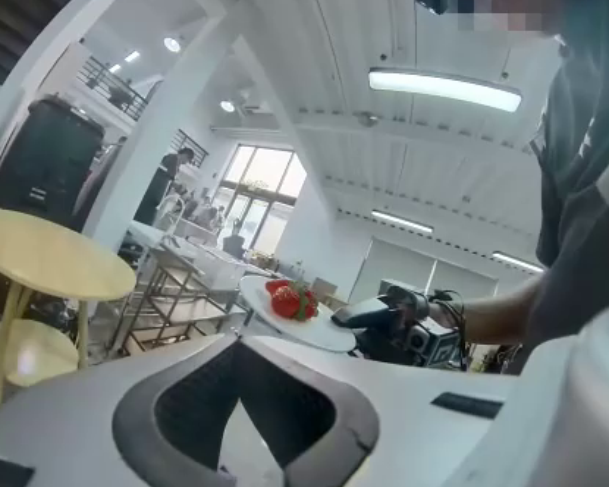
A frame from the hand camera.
### how far behind the plate seen at (292, 321), depth-wise, is the point at (332, 282)? Round it. Tell me briefly.
Something like 5.4 m.

### Out of the point at (124, 104) and the round pale-yellow table seen at (52, 250), which is closer in? Answer in a sentence.
The round pale-yellow table seen at (52, 250) is in front.

### Depth estimate for the point at (279, 194), please. Round it. Tell me briefly.
Roughly 5.8 m from the viewpoint.

### What's the depth of the point at (107, 181) in this frame? Round it. Tell me briefly.
Close to 1.0 m.

### How much farther from the viewer is the point at (128, 87) than the point at (93, 297)? Round it. Tell me briefly.
Around 3.7 m deeper.

